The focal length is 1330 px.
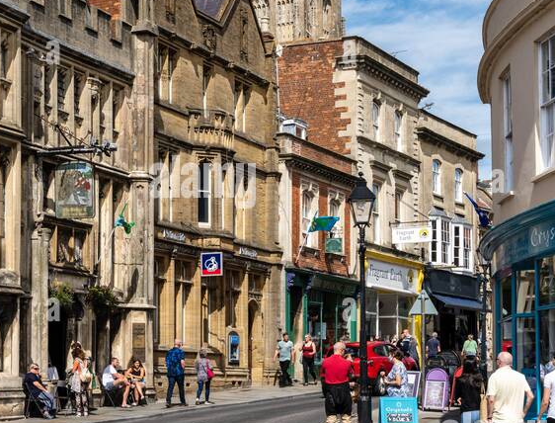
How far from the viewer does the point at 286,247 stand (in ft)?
173

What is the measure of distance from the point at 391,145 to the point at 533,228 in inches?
1635

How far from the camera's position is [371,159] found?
61190 millimetres

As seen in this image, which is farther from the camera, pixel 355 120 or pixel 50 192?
pixel 355 120

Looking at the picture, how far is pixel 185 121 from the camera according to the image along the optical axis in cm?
4513

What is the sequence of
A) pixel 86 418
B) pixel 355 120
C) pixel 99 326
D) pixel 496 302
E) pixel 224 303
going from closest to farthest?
1. pixel 496 302
2. pixel 86 418
3. pixel 99 326
4. pixel 224 303
5. pixel 355 120

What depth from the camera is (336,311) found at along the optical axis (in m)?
57.7

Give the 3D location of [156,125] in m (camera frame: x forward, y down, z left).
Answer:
(42.92, -2.80, 3.92)

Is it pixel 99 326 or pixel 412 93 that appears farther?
pixel 412 93

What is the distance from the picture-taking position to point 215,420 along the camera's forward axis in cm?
3123

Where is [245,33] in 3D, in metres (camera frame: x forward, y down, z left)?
(51.17, -6.85, 1.24)

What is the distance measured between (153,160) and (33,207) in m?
7.92

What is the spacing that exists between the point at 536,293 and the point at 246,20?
30.3m

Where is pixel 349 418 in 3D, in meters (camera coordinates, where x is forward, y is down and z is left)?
(24.50, 3.81, -1.31)

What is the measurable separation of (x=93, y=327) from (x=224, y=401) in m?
4.71

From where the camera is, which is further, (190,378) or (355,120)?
(355,120)

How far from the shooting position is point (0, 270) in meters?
32.6

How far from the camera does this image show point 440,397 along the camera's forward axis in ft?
100.0

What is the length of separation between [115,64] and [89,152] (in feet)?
14.1

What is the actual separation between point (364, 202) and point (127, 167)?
18222mm

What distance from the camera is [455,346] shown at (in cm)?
6728

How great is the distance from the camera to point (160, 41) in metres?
43.4

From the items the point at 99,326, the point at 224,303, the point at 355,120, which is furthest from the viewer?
the point at 355,120
